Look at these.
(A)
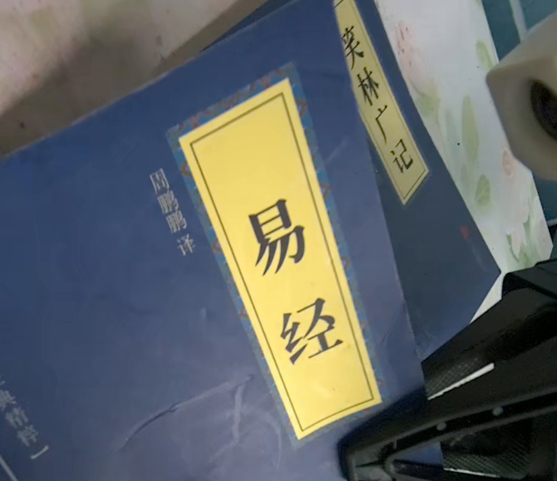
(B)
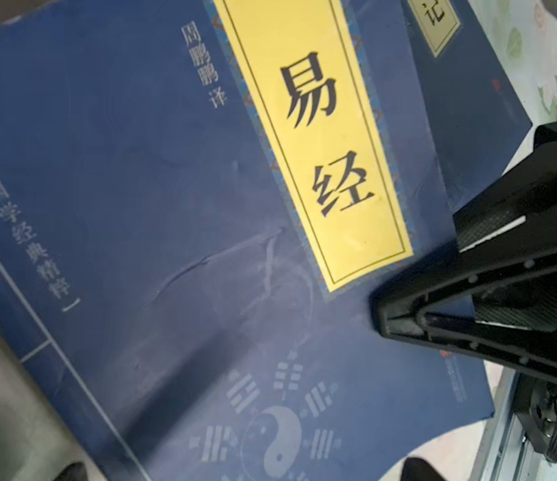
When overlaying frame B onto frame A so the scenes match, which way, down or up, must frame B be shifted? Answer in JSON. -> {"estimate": "down"}
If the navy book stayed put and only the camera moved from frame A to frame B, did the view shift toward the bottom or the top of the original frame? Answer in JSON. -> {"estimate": "the bottom"}
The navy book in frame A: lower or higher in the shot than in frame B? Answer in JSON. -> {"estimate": "lower"}
